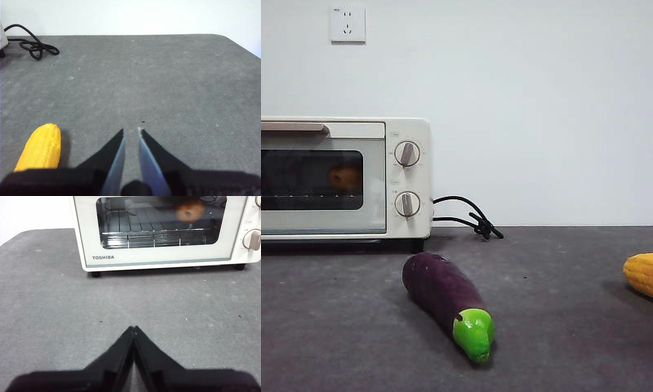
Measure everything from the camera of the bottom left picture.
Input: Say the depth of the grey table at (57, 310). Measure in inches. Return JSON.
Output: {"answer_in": 12.9}
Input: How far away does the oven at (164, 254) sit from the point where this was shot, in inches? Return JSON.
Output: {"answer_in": 14.7}
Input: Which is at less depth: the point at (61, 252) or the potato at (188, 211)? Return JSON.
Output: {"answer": "potato at (188, 211)"}
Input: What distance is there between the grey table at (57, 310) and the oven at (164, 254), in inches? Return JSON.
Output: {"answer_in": 8.6}
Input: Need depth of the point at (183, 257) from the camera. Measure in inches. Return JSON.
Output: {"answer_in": 15.0}
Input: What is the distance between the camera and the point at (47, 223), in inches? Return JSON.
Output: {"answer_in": 28.1}
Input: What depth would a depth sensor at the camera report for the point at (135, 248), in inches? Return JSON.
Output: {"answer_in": 14.3}
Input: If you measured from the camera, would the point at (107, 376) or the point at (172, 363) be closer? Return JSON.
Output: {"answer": "point at (107, 376)"}
